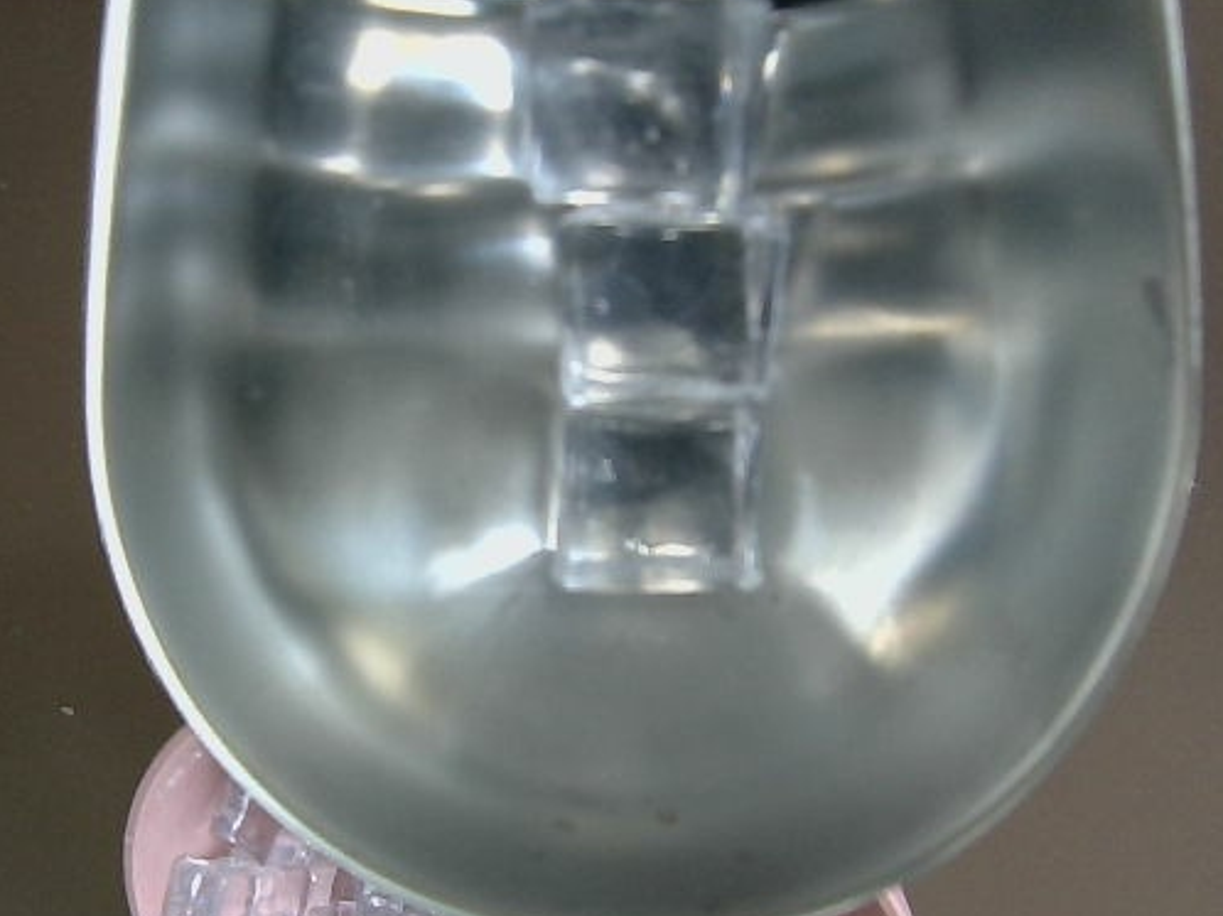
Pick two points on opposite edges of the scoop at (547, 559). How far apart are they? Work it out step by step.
True size: about 9.6 cm
Opposite edges: (111, 559), (1170, 559)
Size in pixels = 1170 - 111 = 1059 px
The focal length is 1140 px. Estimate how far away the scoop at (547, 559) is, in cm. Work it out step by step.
Depth = focal length * true size / size in pixels = 1140 * 9.6 / 1059 = 10.3 cm
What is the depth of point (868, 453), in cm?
11.1
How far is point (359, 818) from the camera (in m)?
0.099
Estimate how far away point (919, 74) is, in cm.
11.4
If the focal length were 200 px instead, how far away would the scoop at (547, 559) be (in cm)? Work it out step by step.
Depth = focal length * true size / size in pixels = 200 * 9.6 / 1059 = 1.8 cm
